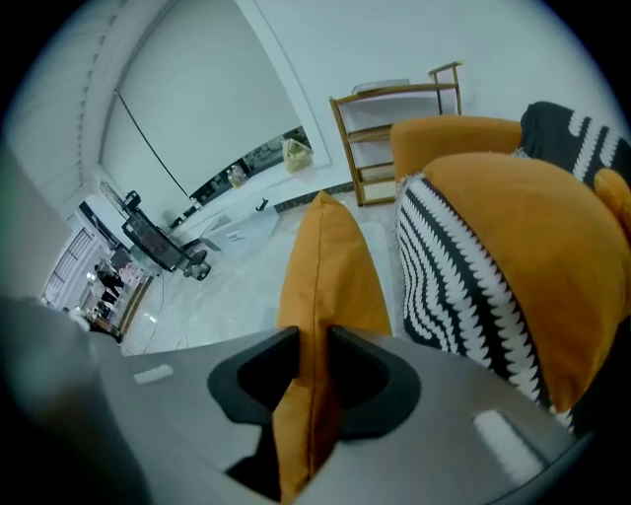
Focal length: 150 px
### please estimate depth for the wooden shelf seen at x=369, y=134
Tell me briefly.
Approximately 667 millimeters.

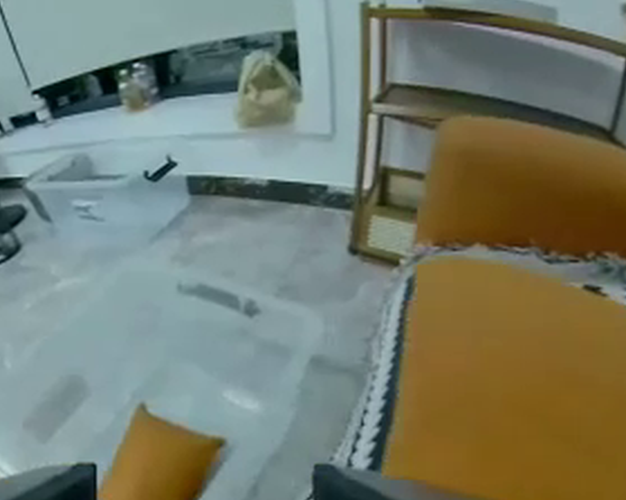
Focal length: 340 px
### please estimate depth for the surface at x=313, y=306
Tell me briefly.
Approximately 932 millimeters.

